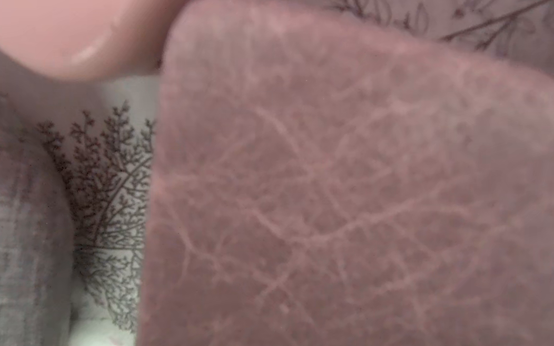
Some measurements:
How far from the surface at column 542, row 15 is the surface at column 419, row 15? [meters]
0.026

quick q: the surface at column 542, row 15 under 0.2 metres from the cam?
yes

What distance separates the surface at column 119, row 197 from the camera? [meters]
0.095

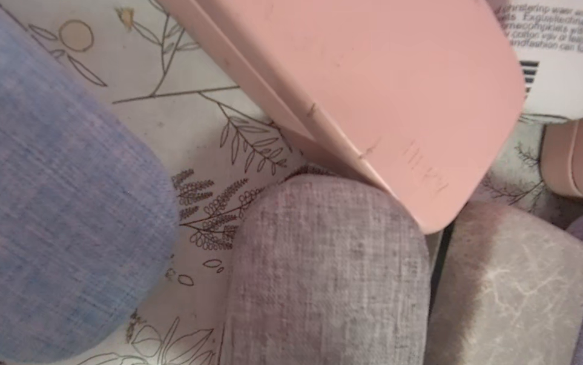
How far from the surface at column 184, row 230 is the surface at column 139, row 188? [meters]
0.039

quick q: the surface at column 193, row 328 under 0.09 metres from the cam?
no

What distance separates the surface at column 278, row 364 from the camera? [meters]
0.102

